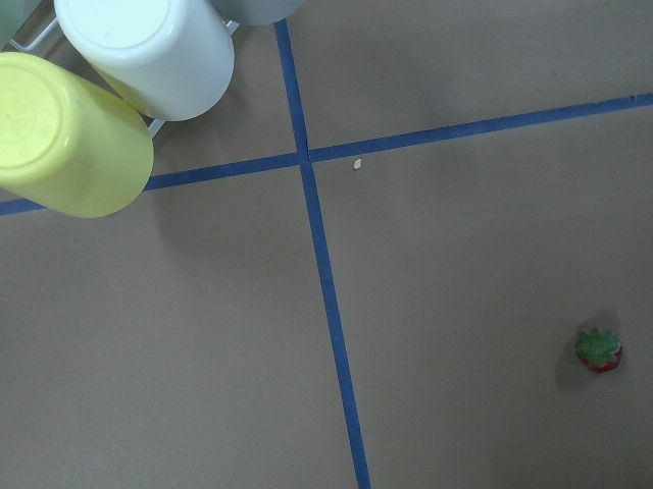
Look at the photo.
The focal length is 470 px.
The estimated depth of point (x=651, y=86) from the camera is 37.5 centimeters.
The range from the camera to point (x=192, y=147) is 35.5 centimeters.
Between point (x=81, y=414) and point (x=192, y=147), the distance is 21.5 centimeters.
Point (x=81, y=414) appears at a camera distance of 35.0 centimeters.
Measured from the camera, point (x=494, y=454) is 36.7 centimeters away.
